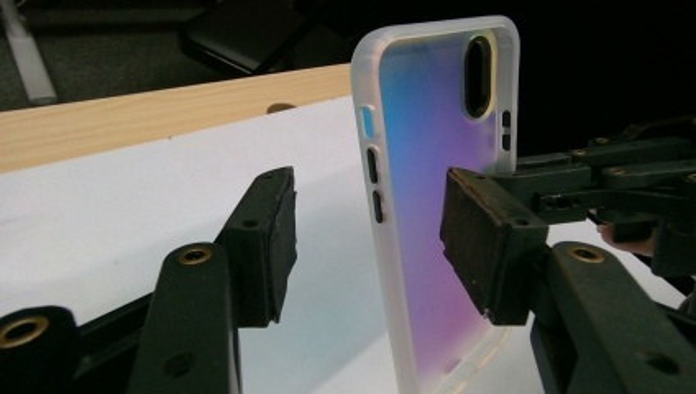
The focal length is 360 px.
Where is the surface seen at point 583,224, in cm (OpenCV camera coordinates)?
(29.5, 3.5, 43.7)

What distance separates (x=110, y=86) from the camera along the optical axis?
1241 mm

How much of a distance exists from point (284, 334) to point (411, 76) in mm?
204

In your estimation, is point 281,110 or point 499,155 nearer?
point 499,155

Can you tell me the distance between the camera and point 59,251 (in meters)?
0.242

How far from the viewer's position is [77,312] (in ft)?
0.729

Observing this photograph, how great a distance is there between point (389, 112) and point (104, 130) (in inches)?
13.46

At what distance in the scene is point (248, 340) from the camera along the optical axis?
24.1cm

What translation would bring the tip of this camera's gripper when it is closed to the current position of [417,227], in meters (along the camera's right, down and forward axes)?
(0.016, 0.005, 0.019)

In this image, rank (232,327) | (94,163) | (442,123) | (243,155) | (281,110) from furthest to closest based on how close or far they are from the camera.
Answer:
(281,110)
(243,155)
(94,163)
(442,123)
(232,327)

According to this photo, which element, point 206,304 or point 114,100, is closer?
point 206,304

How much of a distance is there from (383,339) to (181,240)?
173 millimetres

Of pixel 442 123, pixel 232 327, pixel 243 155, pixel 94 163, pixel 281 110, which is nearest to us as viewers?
pixel 232 327

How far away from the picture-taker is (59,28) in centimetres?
135.4

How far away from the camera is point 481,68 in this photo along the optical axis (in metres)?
0.132

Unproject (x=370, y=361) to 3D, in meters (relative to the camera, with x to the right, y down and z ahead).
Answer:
(0.018, 0.120, 0.256)

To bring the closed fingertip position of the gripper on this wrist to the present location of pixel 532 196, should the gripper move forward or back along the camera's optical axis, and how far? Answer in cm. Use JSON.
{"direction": "forward", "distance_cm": 2.8}

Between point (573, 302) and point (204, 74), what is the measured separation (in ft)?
5.200

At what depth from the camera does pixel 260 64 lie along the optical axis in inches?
31.60

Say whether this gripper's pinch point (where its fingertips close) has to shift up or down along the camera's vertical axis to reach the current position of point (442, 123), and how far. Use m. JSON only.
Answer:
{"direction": "up", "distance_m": 0.033}

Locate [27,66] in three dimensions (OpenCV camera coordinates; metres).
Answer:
(-1.029, -0.418, 1.139)

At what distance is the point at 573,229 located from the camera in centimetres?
42.6

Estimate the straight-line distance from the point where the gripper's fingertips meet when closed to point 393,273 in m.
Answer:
0.019

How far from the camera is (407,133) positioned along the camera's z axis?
120 mm

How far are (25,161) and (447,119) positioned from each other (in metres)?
0.353

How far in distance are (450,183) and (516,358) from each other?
26.1 cm

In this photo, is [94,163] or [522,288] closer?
[522,288]
